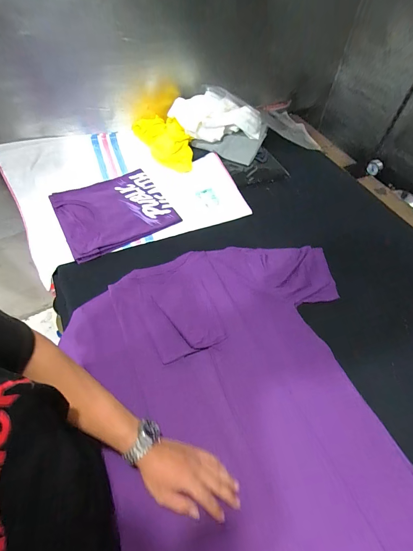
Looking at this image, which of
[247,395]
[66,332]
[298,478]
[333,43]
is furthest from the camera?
[333,43]

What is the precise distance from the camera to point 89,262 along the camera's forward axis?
0.770m

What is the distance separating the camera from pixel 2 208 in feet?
3.248

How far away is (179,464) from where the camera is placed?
44.9 cm

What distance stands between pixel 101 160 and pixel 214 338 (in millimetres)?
798

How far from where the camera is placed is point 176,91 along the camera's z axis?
0.930 metres

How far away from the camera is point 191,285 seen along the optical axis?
0.721 m

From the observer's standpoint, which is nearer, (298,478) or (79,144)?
(298,478)

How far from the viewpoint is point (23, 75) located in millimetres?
742

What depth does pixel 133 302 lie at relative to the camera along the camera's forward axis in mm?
688

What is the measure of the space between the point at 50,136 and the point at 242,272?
2.468ft

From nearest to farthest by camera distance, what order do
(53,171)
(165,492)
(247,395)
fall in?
(165,492) → (247,395) → (53,171)

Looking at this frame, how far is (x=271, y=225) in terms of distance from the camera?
0.882 metres

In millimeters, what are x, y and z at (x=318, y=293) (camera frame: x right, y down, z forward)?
(291, 46, 721)

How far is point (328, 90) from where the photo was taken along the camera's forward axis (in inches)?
52.11

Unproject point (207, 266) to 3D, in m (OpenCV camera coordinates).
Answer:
(0.002, -0.025, 0.747)

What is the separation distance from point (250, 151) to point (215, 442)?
890 mm

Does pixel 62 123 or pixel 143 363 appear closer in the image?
pixel 143 363

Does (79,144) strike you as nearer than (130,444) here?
No

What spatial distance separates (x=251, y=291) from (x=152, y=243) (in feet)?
1.073

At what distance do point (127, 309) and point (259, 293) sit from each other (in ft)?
1.086

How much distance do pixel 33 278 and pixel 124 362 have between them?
937 mm

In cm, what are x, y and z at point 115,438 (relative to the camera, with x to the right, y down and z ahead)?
(-14.2, 25.4, 43.4)
